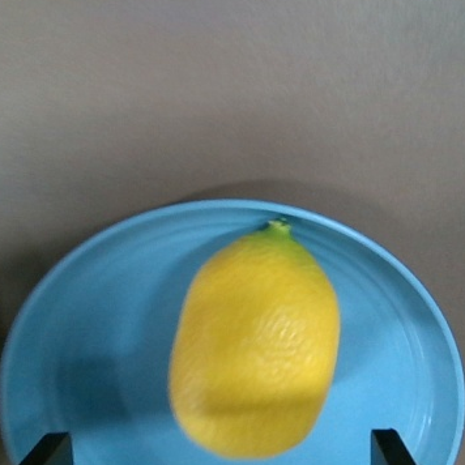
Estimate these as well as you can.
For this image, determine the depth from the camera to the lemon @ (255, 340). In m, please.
0.165 m
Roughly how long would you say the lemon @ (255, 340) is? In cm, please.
8.6 cm
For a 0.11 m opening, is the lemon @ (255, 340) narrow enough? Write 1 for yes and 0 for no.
1
